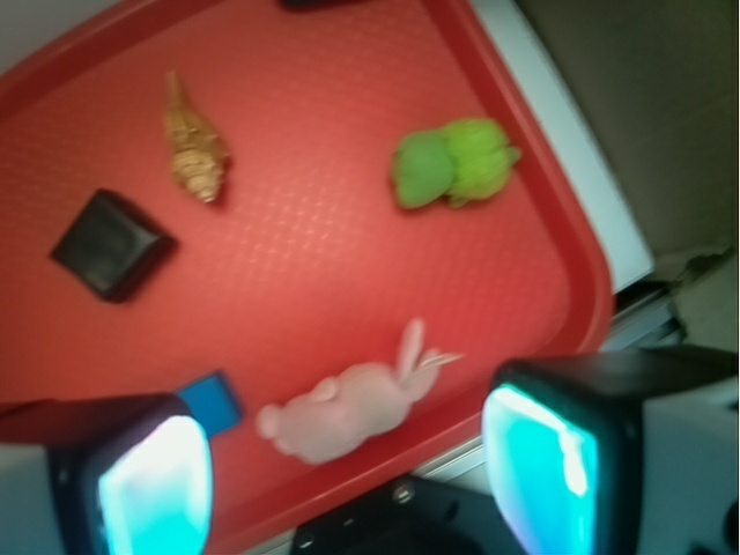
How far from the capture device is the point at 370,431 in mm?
186

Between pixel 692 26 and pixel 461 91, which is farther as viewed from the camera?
pixel 461 91

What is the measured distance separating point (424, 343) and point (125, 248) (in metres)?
0.168

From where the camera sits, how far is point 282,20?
0.707 feet

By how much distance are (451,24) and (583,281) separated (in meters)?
0.168

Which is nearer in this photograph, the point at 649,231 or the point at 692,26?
the point at 692,26

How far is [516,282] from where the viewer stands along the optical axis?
222 millimetres

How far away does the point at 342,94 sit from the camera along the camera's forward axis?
0.713 feet

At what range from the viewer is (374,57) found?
21.9 cm

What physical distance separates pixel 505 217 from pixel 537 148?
42 mm

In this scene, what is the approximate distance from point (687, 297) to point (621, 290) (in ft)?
0.120

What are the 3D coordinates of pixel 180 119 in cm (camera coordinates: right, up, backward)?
(-8.5, 8.1, -18.5)

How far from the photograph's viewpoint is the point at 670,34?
157mm

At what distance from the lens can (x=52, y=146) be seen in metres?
0.208

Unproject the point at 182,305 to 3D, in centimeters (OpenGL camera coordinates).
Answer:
(-9.5, -1.3, -21.2)

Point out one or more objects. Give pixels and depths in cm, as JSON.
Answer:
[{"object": "green animal", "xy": [453, 160], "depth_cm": 18.9}, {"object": "pink bunny", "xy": [348, 405], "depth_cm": 18.0}]

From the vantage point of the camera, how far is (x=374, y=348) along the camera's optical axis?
21.7cm
